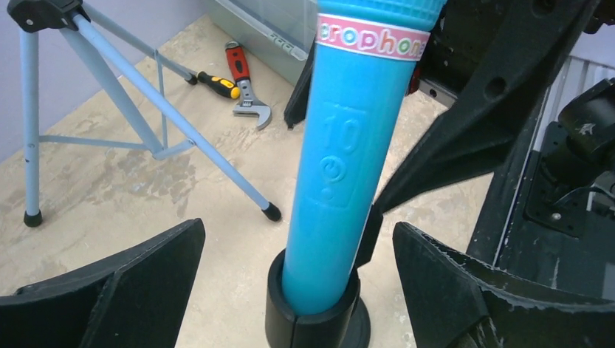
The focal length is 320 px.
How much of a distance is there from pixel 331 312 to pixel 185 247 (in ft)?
0.23

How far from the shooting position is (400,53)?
0.10 meters

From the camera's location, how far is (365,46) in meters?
0.10

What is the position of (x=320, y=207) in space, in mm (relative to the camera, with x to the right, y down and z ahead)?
(5, 13, 126)

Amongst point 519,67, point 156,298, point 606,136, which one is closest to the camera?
point 156,298

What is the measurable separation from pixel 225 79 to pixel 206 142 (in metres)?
0.25

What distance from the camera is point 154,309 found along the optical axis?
10.2cm

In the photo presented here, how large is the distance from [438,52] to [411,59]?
109 millimetres

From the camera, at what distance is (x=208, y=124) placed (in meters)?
0.56

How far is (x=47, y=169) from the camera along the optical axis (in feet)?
1.71

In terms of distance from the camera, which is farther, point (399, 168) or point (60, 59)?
point (60, 59)

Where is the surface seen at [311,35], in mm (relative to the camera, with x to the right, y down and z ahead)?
(5, -196, 448)

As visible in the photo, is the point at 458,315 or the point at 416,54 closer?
the point at 458,315

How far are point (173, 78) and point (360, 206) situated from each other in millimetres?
613

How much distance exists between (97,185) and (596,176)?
2.357 feet

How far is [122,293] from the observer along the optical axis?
0.279ft

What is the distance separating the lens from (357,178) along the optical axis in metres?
0.12

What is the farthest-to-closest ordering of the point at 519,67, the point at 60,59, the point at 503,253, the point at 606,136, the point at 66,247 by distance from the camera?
the point at 60,59, the point at 66,247, the point at 503,253, the point at 606,136, the point at 519,67

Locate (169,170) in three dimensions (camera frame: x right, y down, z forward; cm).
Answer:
(-21.9, -0.6, 50.9)

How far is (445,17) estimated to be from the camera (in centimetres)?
16.8

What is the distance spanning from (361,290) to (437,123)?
29.4 cm

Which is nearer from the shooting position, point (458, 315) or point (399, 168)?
point (458, 315)

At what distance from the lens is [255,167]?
0.50 metres
